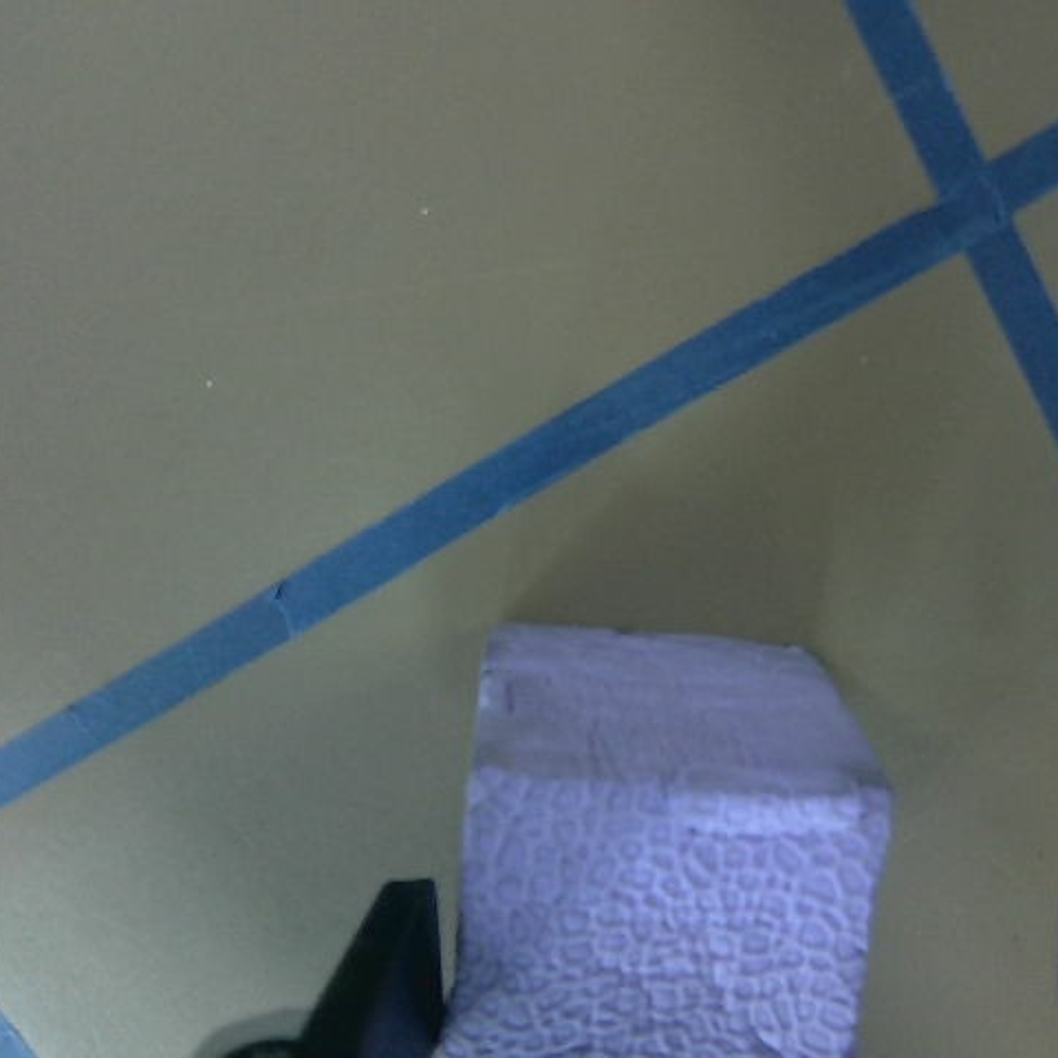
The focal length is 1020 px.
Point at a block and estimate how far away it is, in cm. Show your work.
Location: (679, 814)
Opposite edges: (465, 834), (877, 880)
Apparent size = √((877 − 465)² + (880 − 834)²) = 415 px
Actual size ≈ 5.4 cm
Distance = focal length × actual size / apparent size = 1020 × 5.4 / 415 = 13.3 cm
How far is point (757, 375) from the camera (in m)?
0.18
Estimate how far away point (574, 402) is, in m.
0.18
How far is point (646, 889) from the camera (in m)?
0.13
